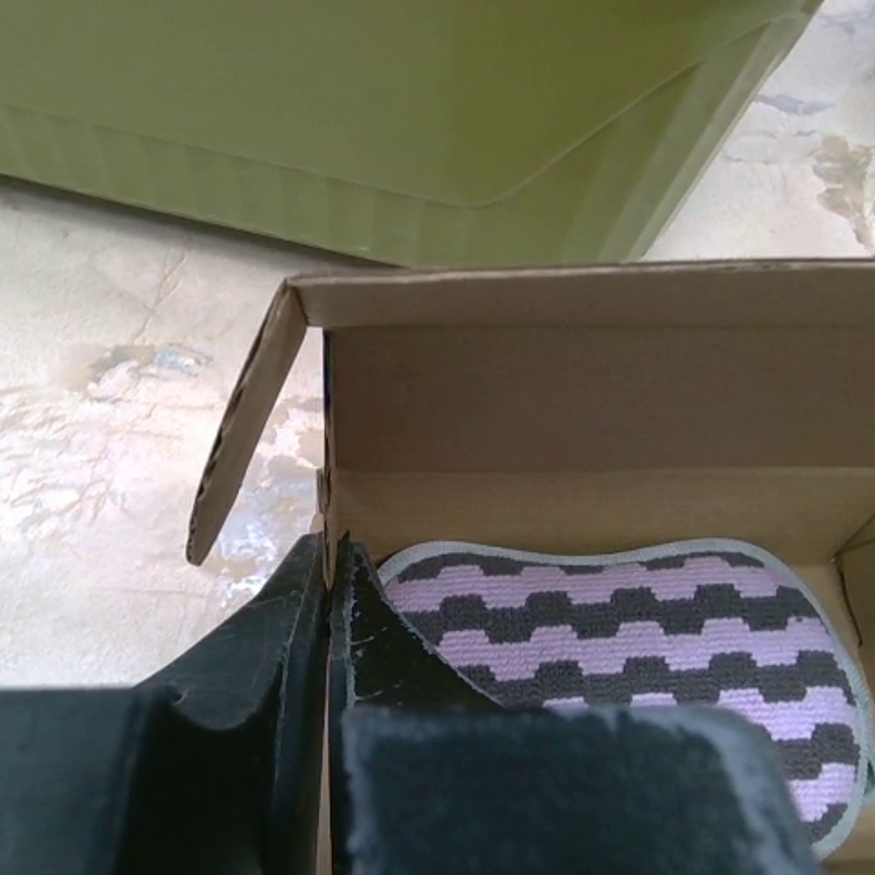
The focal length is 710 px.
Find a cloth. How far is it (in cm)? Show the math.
Location: (637, 627)
Endpoints: (457, 543), (870, 741)
Span in pixels = sqrt((870 - 457)^2 + (741 - 543)^2) = 458 px
True span: about 12.6 cm
Depth = focal length * true span / span in pixels = 710 * 12.6 / 458 = 19.5 cm
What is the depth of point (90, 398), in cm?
25.7
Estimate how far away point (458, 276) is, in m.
0.127
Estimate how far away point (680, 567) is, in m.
0.212
